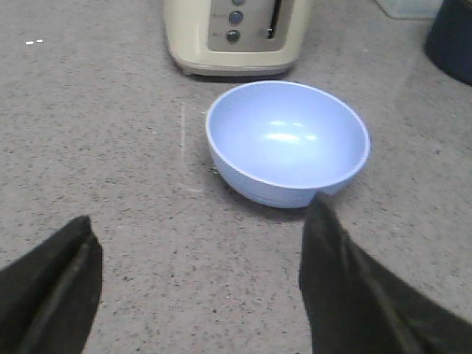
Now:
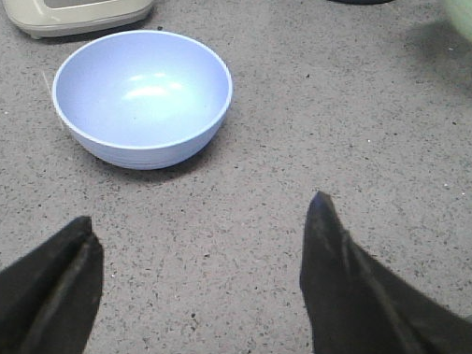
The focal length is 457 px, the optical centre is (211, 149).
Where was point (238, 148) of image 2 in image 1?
[359, 206]
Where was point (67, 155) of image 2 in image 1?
[200, 179]
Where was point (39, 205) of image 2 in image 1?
[171, 218]
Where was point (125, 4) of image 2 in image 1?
[274, 57]
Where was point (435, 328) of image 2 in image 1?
on the gripper
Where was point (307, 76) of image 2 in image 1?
[437, 151]
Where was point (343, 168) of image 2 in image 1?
[466, 250]
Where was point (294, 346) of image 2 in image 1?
out of view
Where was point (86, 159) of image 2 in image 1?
[216, 186]
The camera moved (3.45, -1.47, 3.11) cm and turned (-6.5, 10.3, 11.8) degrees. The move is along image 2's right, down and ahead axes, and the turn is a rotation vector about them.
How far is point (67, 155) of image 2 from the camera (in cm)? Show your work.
Same point in image 1: (200, 179)
Lens distortion: small
With the camera's turn undone = (200, 179) rotated by (6.5, -10.3, -11.8) degrees = (118, 138)
Disparity in x = 118 - 67 = 51 px
Pixels from centre = 118 - 211 = -93 px
Depth = (focal length * move right - pixels from centre * move ahead) / disparity = (457 * 3.45 - (-93) * 3.11) / 51 = (1576.65 - (-289.23)) / 51 = 1865.88 / 51 = 36.6 cm
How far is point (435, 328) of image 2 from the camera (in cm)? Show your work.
Same point in image 1: it moves with the camera, so can't triangulate
Estimated depth: about 7.2 cm
